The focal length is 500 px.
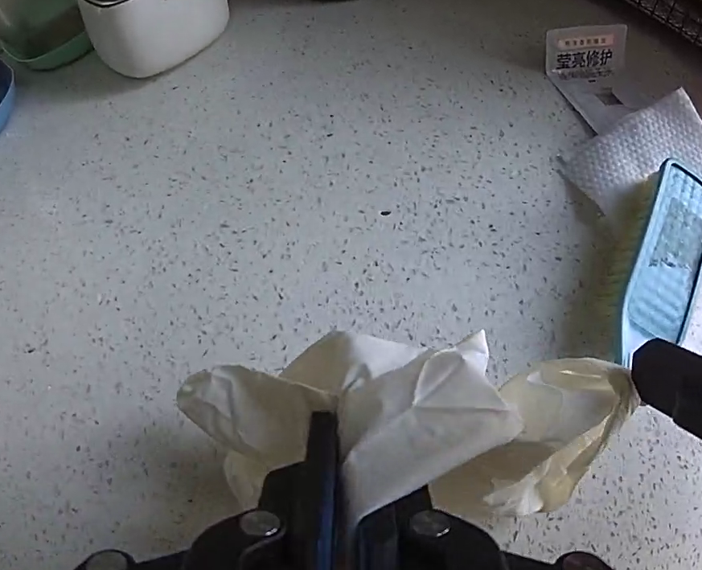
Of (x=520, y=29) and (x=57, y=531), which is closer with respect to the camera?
(x=57, y=531)

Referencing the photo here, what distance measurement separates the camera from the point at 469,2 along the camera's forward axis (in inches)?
11.43

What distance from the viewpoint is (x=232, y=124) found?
0.807 feet

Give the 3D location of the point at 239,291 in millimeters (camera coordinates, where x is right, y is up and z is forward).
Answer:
(-47, -3, 204)

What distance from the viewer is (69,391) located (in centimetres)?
18.7

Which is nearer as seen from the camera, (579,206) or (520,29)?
(579,206)

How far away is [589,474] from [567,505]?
0.049 feet

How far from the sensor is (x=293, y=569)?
63 mm

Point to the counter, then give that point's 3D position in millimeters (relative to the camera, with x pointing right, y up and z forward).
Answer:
(190, 236), at (-74, 22, 217)

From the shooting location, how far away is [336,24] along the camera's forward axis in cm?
28.1

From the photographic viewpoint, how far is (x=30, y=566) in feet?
0.50

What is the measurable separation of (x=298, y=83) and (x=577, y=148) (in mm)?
156

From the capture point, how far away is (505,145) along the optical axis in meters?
0.23

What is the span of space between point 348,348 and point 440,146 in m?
0.16

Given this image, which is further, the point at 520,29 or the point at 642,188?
the point at 520,29

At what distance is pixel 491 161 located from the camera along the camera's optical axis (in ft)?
0.75

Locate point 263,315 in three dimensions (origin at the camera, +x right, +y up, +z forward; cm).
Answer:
(-3.6, -1.3, 19.9)

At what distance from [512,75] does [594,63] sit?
58 millimetres
